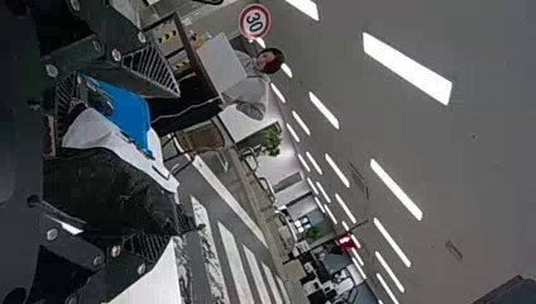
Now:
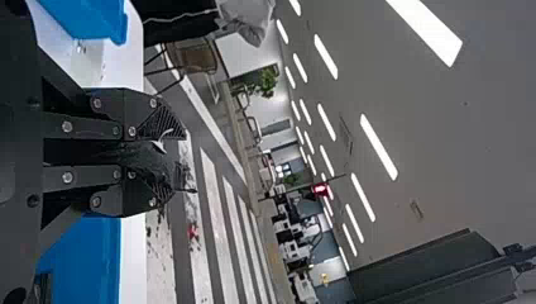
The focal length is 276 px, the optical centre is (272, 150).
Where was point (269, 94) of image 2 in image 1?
[276, 152]
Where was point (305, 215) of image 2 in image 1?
[334, 271]
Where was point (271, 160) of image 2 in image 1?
[288, 216]
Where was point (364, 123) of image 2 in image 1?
[375, 166]
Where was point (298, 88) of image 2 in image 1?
[303, 141]
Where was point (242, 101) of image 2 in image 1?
[250, 164]
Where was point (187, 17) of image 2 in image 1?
[193, 108]
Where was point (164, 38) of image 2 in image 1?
[174, 128]
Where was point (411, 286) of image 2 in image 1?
out of view
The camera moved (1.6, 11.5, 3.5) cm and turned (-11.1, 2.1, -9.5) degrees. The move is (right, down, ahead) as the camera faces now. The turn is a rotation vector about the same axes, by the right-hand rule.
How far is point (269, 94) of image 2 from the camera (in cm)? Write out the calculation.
In image 1: (276, 152)
Lens distortion: small
Corrected for the turn = (276, 152) rotated by (11.1, -2.1, 9.5) degrees = (270, 98)
Disparity in y = 98 − 94 = 4 px, too small to triangulate
Estimated depth ≈ 771.4 cm
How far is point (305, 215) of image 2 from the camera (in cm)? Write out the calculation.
In image 1: (334, 271)
Lens distortion: small
Corrected for the turn = (334, 271) rotated by (11.1, -2.1, 9.5) degrees = (305, 218)
Disparity in y = 218 − 215 = 3 px, too small to triangulate
Estimated depth ≈ 871.2 cm
